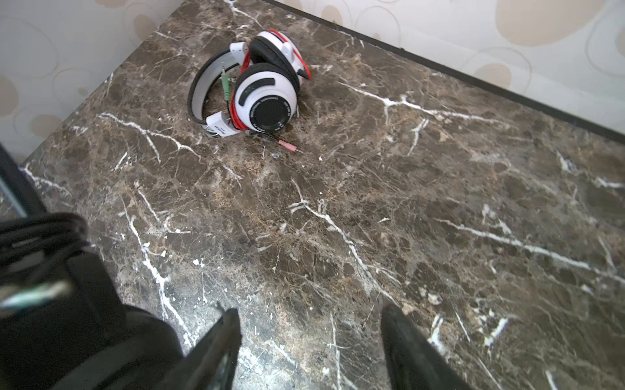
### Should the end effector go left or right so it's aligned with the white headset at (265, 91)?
left

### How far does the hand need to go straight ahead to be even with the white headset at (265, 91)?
28.0 cm

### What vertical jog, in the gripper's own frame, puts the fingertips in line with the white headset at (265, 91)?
up by 6.7 cm

